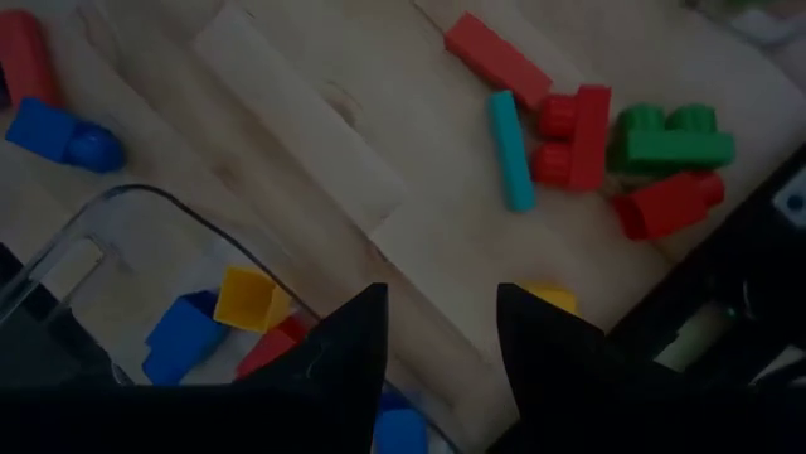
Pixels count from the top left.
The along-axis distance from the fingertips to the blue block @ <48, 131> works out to 6.9in.
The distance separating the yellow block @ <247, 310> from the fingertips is 6.4in.
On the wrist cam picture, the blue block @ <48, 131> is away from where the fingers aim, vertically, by 0.9in up.
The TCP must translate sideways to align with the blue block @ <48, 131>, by 9.7in to the left.
